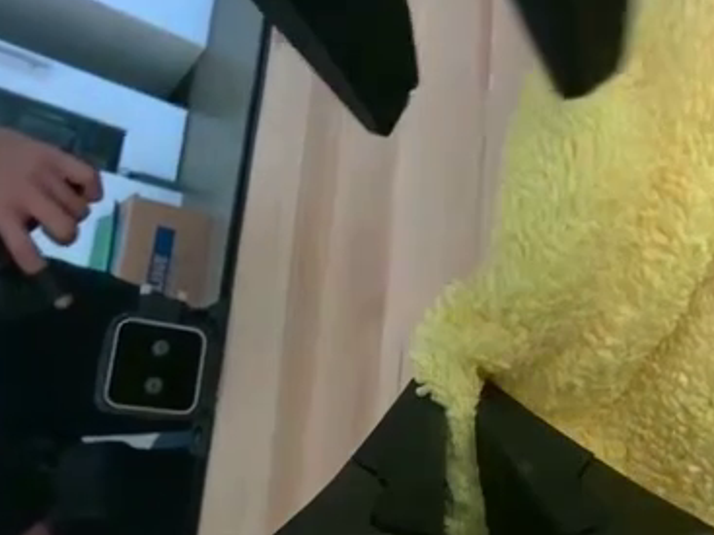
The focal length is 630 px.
**Question:** Camera-wise, the spot at pixel (477, 432) or the spot at pixel (432, 277), which is closer?
**Answer:** spot at pixel (477, 432)

**Question:** What's the camera depth reading for the spot at pixel (664, 230) in inches? No need to be exact. Digits only.
**Answer:** 4

**Question:** Please determine how far apart the spot at pixel (664, 230) and the spot at pixel (547, 335) are. Use inches. No need to be exact. Digits only.
**Answer:** 1

**Question:** What's the depth of the spot at pixel (547, 335) in this frame in inches? No need to be exact. Digits only.
**Answer:** 4

**Question:** So how far is the spot at pixel (432, 277) from the spot at pixel (705, 39) in inches? No need to be exact. Digits only.
**Answer:** 4

**Question:** Depth reading at the spot at pixel (567, 218) in inches? No need to be exact. Digits only.
**Answer:** 4

**Question:** Please compute the straight-line distance between the spot at pixel (528, 123) and the spot at pixel (477, 432). Use inches. No need to be exact. Digits only.
**Answer:** 2

**Question:** How far from the camera would you say the spot at pixel (705, 39) is in inches? No need to be exact. Digits only.
**Answer:** 4

